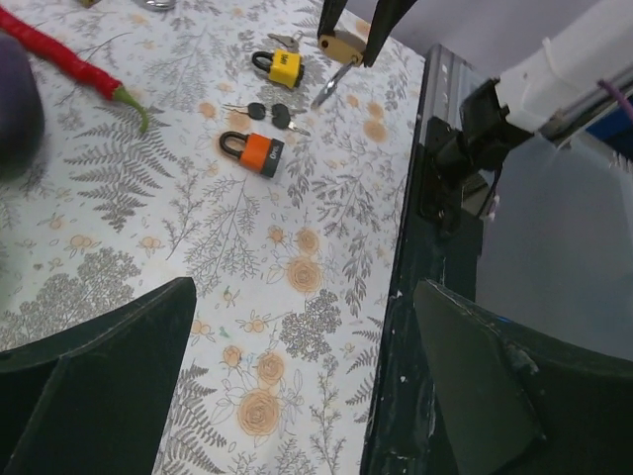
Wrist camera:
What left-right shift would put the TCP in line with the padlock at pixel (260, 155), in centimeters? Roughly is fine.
Left by 6 centimeters.
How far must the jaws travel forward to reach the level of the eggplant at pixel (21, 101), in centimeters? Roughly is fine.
21 centimeters.
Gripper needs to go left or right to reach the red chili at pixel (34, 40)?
Left.
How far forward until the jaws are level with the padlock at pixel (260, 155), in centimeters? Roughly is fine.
27 centimeters.
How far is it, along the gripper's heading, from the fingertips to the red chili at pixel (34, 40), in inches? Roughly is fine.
13 inches.
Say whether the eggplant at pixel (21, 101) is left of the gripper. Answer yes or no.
Yes.
